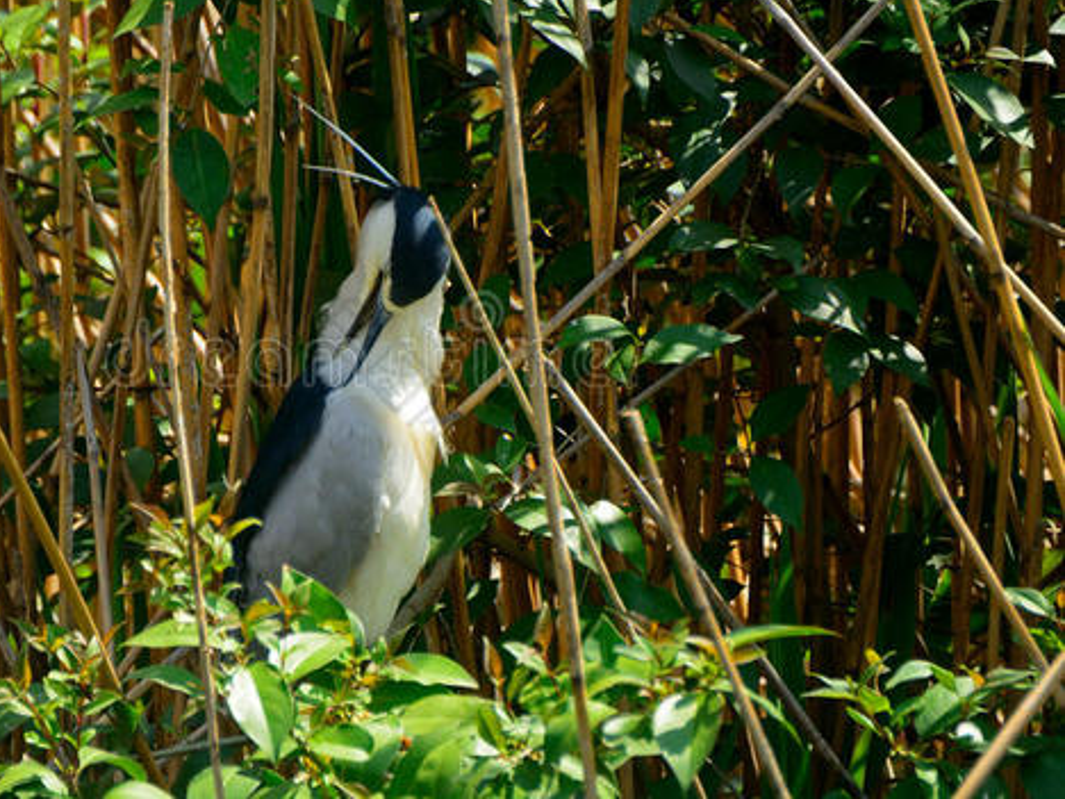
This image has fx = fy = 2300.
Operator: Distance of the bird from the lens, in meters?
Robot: 2.17
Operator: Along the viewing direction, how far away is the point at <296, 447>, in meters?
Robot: 2.16
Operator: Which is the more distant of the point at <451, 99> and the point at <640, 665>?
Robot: point at <451, 99>
